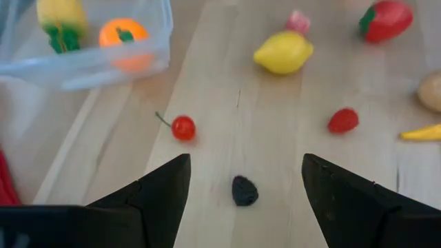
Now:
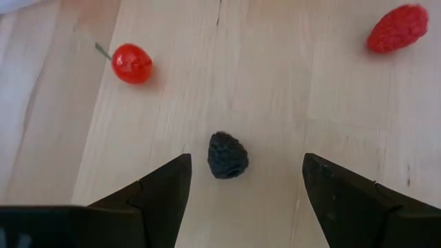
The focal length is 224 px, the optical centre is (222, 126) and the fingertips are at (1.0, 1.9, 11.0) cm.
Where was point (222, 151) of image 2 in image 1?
[241, 187]
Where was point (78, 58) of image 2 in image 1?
[142, 121]
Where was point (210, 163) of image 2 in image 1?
[233, 195]
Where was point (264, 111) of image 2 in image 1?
[267, 163]
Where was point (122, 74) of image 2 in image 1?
[178, 133]
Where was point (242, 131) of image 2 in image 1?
[253, 175]
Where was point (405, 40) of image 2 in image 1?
[348, 126]
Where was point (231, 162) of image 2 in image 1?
[248, 194]
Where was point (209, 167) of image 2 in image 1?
[233, 197]
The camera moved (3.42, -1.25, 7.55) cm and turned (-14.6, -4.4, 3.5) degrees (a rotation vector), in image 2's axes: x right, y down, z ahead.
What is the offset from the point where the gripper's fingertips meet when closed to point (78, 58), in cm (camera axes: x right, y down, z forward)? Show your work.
Match in image 1: (142, 121)
Lens distortion: small
With the camera's turn undone = (142, 121) rotated by (14.6, 4.4, -3.5) degrees = (157, 68)
Shift in x = 157 − 78 = 79 px
Pixels from centre = 157 − 222 = -65 px
Depth = (focal length × move right − pixels from centre × move ahead) / shift = (224 × 3.42 − (-65) × 7.55) / 79 = (766.08 − (-490.75)) / 79 = 1256.83 / 79 = 15.9 cm
Right of the camera = (x − centre x) × depth / focal length = (78 − 222) × 15.9 / 224 = -10.2 cm
Down from the camera = (y − centre y) × depth / focal length = (58 − 126) × 15.9 / 224 = -4.8 cm
Offset = (right, down, depth) − fingertips = (-10.2, -4.8, 15.9) − (1.0, 1.9, 11.0) = (-11.2, -6.7, 4.9) cm
Would closing now pinch that exact spot? no
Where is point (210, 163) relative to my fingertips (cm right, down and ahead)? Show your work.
Match in image 1: (233, 195)
Lens distortion: small
With the camera's turn undone = (233, 195) rotated by (14.6, 4.4, -3.5) degrees = (252, 135)
Shift in x = 252 − 210 = 42 px
Pixels from centre = 252 − 222 = 30 px
Depth = (focal length × move right − pixels from centre × move ahead) / shift = (224 × 3.42 − 30 × 7.55) / 42 = (766.08 − 226.5) / 42 = 539.58 / 42 = 12.8 cm
Right of the camera = (x − centre x) × depth / focal length = (210 − 222) × 12.8 / 224 = -0.7 cm
Down from the camera = (y − centre y) × depth / focal length = (163 − 126) × 12.8 / 224 = 2.1 cm
Offset = (right, down, depth) − fingertips = (-0.7, 2.1, 12.8) − (1.0, 1.9, 11.0) = (-1.7, 0.2, 1.8) cm
Would closing now pinch that exact spot? no
